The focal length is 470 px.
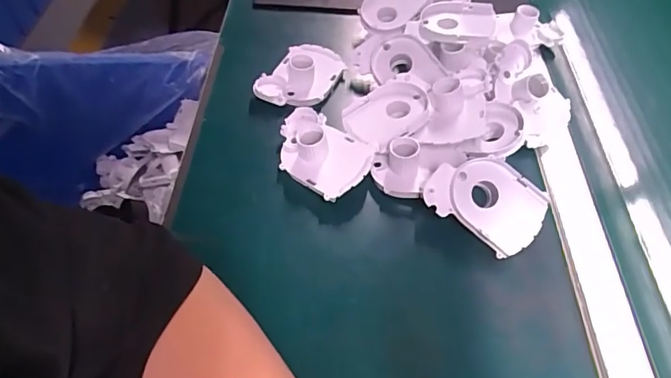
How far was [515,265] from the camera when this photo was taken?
399 mm

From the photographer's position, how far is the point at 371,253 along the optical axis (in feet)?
1.326

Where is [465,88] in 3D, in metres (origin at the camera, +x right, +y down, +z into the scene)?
(0.127, -0.098, 0.462)

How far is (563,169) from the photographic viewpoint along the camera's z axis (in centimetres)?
48.5

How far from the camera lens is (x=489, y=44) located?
1.670 feet

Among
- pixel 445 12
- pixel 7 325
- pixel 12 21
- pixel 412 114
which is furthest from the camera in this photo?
pixel 12 21

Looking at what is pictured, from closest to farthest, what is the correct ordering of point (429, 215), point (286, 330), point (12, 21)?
point (286, 330), point (429, 215), point (12, 21)

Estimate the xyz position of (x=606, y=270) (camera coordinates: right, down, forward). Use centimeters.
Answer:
(29.2, 8.7, 50.9)

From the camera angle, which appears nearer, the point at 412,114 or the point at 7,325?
the point at 7,325

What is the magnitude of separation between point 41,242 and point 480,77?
0.394 metres

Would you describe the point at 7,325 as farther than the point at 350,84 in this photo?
No

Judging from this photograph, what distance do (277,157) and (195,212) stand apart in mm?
92

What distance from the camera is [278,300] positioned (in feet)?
1.251

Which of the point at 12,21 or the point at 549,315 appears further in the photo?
the point at 12,21

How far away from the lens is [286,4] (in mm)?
591

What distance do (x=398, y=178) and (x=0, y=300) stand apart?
12.05 inches

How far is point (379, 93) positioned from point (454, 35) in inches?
4.43

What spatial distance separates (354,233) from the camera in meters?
0.416

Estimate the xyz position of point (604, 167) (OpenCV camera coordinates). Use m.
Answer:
(0.262, -0.021, 0.461)

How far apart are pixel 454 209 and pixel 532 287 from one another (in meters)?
0.089

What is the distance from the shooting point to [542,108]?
44.5cm

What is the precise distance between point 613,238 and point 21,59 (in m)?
0.807

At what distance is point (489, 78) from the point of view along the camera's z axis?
0.461 m
